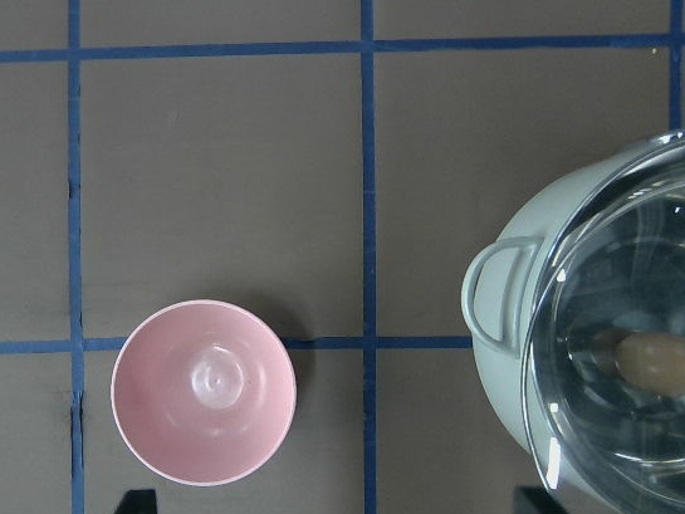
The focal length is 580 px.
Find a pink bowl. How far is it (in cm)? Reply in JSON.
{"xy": [202, 373], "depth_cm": 46.7}
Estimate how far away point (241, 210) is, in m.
0.474
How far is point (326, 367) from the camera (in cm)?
47.2
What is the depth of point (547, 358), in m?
0.342
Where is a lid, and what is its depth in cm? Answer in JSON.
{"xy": [605, 348], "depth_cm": 41.6}
